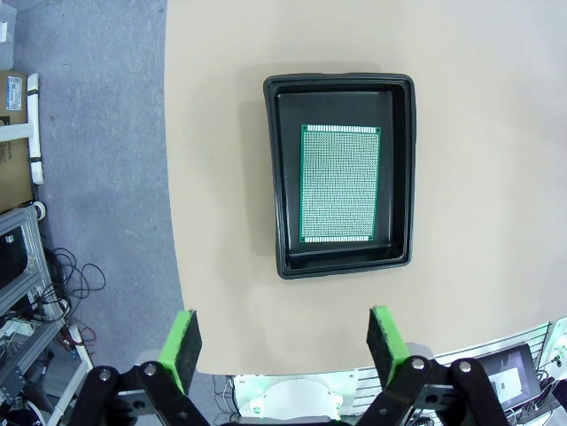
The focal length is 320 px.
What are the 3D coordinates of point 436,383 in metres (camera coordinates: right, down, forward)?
(0.053, 0.058, 0.092)

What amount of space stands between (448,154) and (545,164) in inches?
6.82

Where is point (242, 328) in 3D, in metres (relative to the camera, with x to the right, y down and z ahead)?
(-0.048, 0.131, 0.361)

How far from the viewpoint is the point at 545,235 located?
35.6 centimetres

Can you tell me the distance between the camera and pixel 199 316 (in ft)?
1.156

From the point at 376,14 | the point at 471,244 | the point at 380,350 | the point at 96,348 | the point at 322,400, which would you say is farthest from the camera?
the point at 96,348

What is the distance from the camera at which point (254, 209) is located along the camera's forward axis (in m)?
0.319

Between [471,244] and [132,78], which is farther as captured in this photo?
[132,78]

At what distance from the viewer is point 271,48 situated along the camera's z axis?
274mm

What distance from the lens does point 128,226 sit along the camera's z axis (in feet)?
3.956

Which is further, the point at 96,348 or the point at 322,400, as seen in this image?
the point at 96,348

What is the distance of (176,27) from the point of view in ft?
0.853

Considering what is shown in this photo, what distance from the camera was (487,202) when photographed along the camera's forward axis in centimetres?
33.4

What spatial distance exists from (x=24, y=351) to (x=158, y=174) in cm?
94.1

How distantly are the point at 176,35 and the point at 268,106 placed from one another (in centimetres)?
12.1

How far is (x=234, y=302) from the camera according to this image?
34.9cm

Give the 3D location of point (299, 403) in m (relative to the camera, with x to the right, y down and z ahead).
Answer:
(0.030, 0.335, 0.510)

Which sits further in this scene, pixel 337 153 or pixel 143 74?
pixel 143 74

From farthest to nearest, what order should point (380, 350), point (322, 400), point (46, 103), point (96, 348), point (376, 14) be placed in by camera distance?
point (96, 348)
point (46, 103)
point (322, 400)
point (376, 14)
point (380, 350)

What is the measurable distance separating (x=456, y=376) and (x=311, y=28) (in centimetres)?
29.8

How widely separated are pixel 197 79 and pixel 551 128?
44.5 centimetres

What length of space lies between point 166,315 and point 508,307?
52.32 inches

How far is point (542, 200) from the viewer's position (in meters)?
0.339
